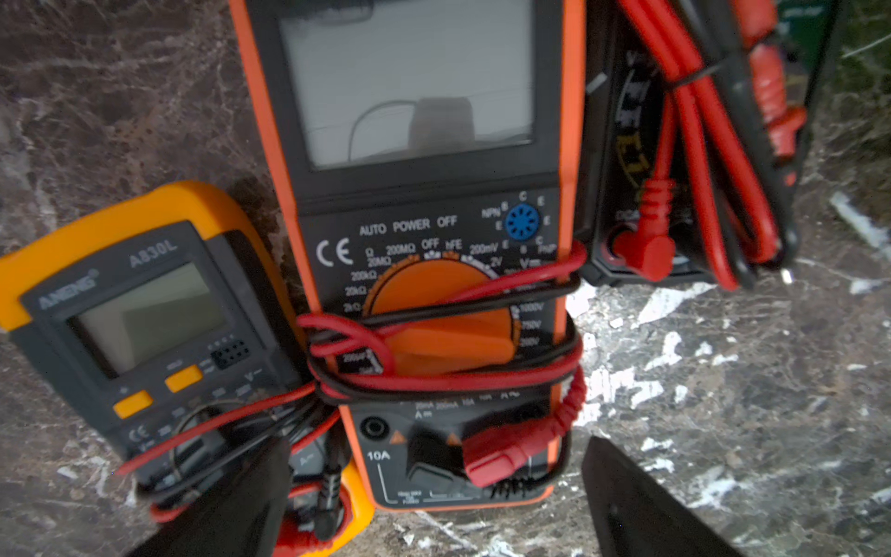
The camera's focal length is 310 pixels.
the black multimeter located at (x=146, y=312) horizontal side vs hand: left
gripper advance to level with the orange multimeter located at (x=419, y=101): 0.02 m
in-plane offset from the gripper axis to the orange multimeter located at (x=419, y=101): left by 0.00 m, then up by 0.09 m
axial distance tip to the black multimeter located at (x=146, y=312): 0.02 m
